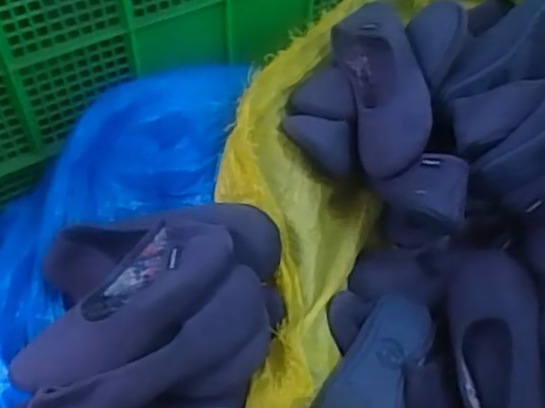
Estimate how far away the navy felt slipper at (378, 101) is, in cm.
81.5
